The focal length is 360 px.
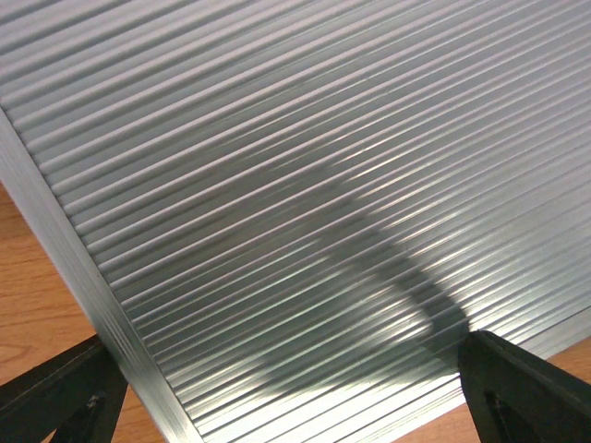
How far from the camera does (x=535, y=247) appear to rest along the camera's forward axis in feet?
0.315

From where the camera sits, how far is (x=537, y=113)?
0.317 feet

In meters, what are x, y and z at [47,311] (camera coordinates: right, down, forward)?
(-0.096, 0.034, 0.140)

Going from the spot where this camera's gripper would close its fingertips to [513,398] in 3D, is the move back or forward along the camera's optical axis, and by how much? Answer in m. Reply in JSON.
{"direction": "back", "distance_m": 0.023}

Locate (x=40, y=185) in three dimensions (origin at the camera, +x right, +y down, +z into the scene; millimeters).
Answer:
(-59, -9, 84)

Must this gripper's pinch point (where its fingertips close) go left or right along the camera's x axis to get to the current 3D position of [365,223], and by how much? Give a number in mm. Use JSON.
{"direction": "right", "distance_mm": 17}

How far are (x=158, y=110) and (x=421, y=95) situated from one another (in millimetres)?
65

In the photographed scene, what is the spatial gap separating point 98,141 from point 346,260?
0.212 ft

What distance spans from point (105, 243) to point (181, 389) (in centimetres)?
4.1

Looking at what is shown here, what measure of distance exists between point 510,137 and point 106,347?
0.115 metres

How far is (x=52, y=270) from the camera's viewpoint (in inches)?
5.42

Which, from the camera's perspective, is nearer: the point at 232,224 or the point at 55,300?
the point at 232,224

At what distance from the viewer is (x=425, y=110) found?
91mm

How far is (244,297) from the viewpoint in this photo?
0.284ft

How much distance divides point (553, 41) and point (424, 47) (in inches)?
1.52

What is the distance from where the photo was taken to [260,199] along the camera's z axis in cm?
8.5

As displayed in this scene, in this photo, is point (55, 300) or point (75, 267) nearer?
point (75, 267)

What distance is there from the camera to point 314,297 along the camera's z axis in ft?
0.290

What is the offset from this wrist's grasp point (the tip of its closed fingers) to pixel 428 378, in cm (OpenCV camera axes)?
(3.6, 0.8, 0.2)

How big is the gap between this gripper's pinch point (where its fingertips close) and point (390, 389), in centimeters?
2.8

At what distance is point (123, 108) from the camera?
82mm

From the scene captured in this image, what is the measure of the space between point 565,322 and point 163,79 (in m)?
0.123

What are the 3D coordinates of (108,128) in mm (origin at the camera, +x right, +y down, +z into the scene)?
(-42, -22, 82)

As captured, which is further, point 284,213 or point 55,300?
point 55,300

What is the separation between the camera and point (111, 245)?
8.5 cm
